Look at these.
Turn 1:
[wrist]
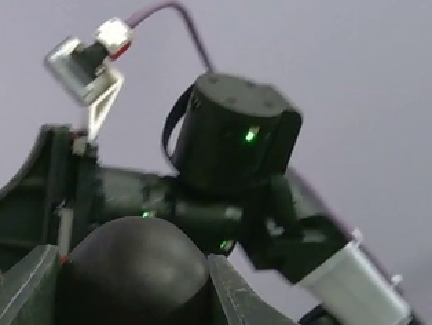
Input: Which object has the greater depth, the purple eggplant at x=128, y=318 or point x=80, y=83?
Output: point x=80, y=83
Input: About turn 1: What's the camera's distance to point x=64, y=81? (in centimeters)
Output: 34.2 cm
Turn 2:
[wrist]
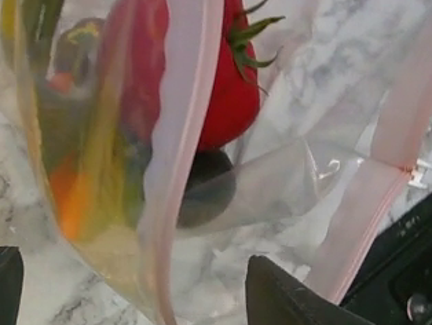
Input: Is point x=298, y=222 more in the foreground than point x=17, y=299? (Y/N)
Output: N
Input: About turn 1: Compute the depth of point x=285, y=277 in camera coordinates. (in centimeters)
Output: 39.6 cm
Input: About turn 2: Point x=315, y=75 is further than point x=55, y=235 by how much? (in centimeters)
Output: 14.6 cm
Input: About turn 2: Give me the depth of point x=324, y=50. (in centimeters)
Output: 55.7 cm
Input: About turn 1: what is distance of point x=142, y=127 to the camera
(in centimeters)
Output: 83.1 cm
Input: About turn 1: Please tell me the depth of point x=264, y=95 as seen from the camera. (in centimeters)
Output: 35.0 cm
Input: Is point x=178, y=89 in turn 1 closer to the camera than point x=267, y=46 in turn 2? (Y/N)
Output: N
